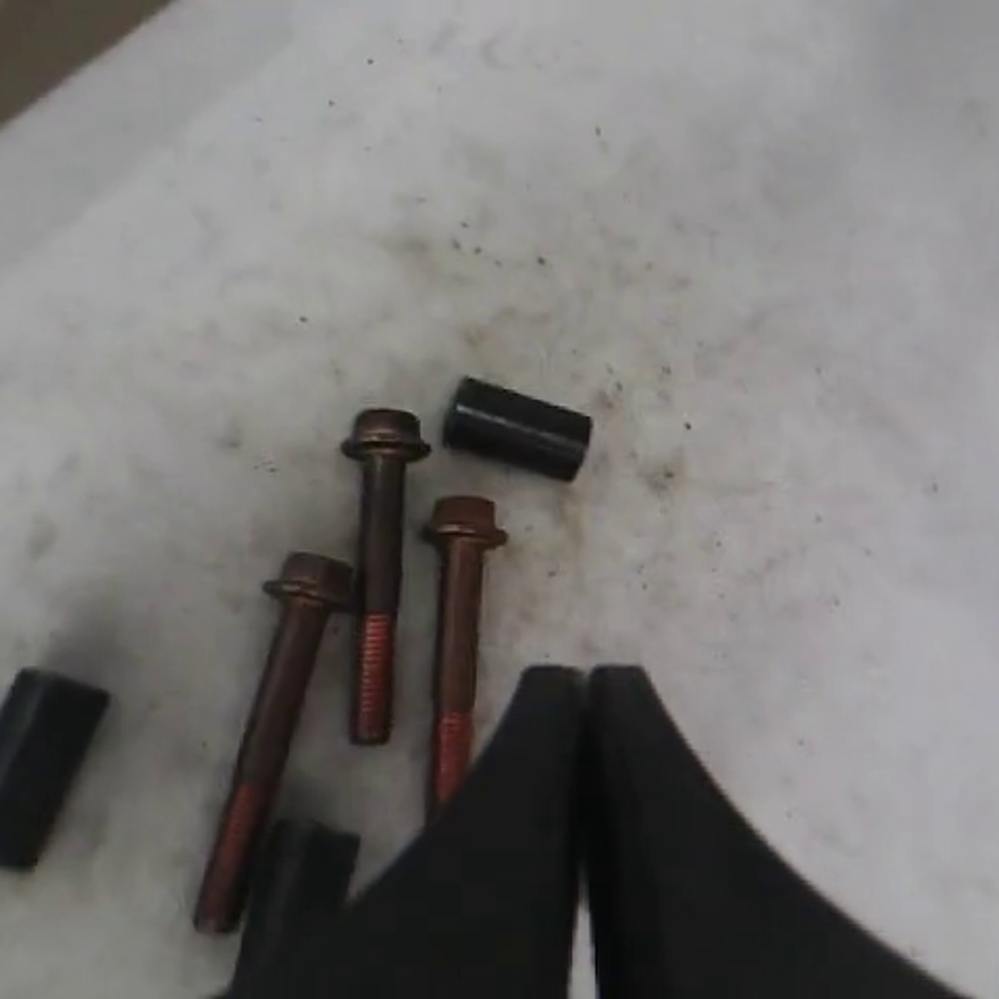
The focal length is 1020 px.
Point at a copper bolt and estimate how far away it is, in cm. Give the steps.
Pixel: (383, 442)
Edges: (386, 411), (386, 741)
Apparent size = 741 - 411 = 330 px
True size ≈ 7.4 cm
Depth = focal length * true size / apparent size = 1020 * 7.4 / 330 = 22.9 cm
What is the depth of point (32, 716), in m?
0.196
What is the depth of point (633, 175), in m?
0.300
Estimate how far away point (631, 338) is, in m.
0.281
